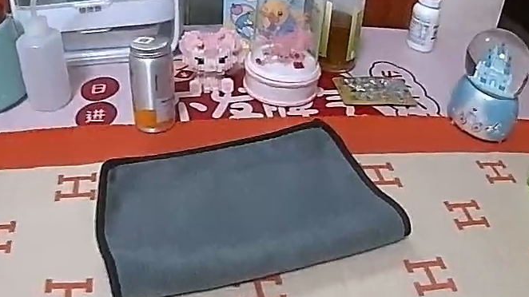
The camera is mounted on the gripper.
(1) Where in the image do you see a metal can, and how far from the camera (in cm)?
Solution: (153, 82), 55.3 centimetres
(2) From end to end, how long is the towel at (248, 210) (cm)? Number only.
Solution: 29.7
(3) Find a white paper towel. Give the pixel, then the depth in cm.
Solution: not in view
